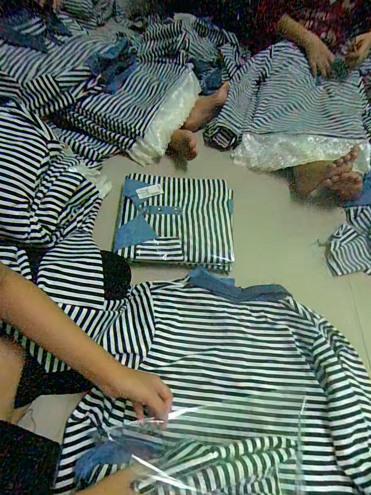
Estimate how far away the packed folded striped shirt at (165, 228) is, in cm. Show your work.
Edges: (115, 222), (232, 222)
Actual span ≈ 29.8 cm
Span in the image = 232 - 115 = 117 px
Focal length ≈ 270 px
Distance = focal length * actual span / span in the image = 270 * 29.8 / 117 = 68.8 cm
